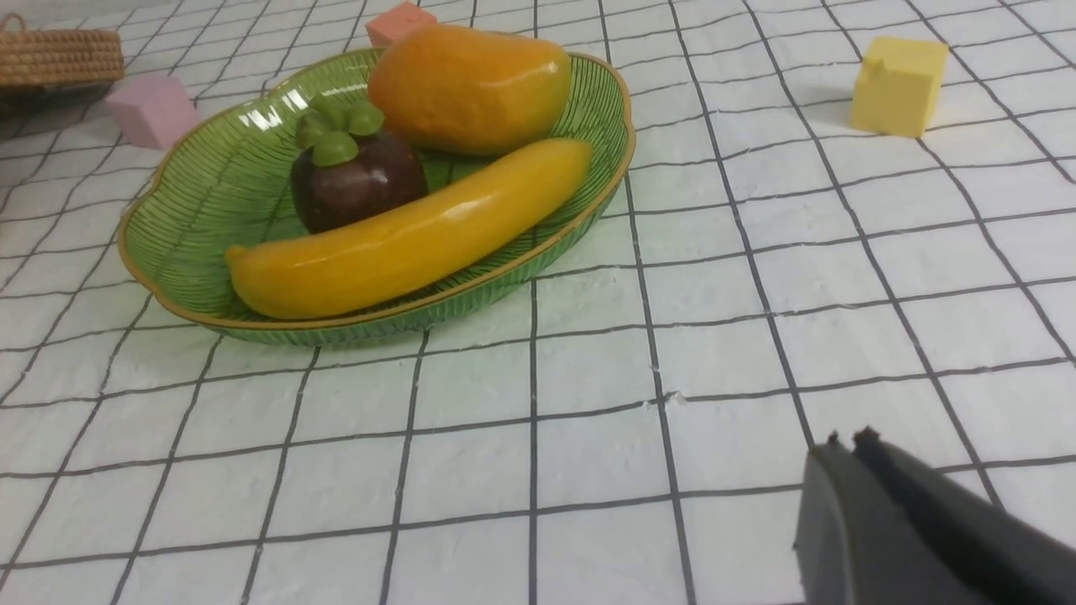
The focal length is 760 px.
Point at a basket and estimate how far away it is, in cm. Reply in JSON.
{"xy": [50, 57], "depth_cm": 48.0}
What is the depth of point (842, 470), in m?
0.099
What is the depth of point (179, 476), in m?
0.293
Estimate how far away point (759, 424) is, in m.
0.267
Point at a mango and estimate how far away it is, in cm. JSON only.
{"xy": [468, 86], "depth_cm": 37.4}
